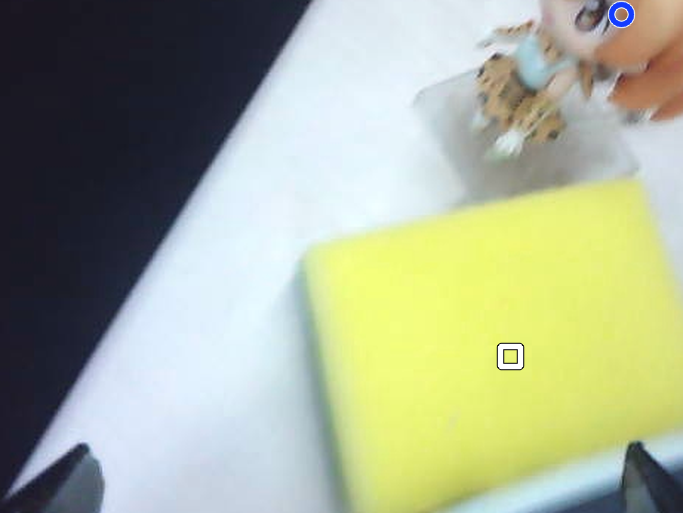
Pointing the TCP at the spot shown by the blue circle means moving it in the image up.
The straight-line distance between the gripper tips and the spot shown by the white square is 8 centimeters.
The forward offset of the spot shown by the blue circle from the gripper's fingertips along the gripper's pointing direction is 10 centimeters.
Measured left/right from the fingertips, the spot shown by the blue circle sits 6 centimeters to the right.
